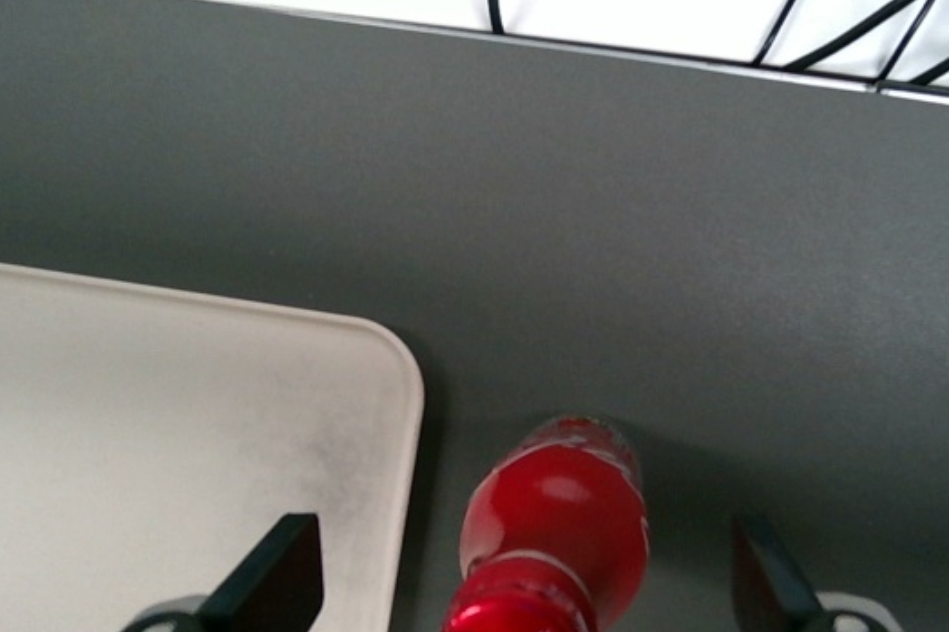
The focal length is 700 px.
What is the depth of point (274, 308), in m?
0.305
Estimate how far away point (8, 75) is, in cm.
32.7
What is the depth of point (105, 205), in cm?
31.9
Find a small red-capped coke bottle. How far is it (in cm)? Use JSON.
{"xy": [531, 611], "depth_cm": 11.6}
